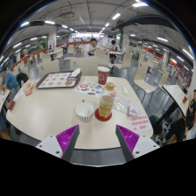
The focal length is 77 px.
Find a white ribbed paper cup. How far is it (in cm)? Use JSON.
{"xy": [84, 111], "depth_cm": 37.0}
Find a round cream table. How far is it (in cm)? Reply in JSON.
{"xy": [39, 109], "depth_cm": 35.3}
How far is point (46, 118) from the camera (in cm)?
32.0
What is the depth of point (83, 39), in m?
5.419
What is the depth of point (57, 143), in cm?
7.3
